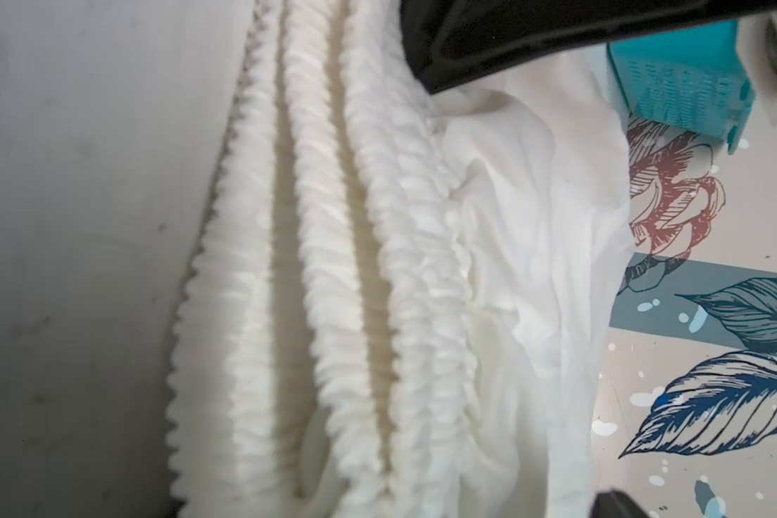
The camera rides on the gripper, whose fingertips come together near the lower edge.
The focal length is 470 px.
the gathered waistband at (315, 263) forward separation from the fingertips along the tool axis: 0.6 centimeters
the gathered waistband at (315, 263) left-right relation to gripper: left
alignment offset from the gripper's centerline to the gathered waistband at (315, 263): left by 1.6 centimeters, then up by 5.0 centimeters
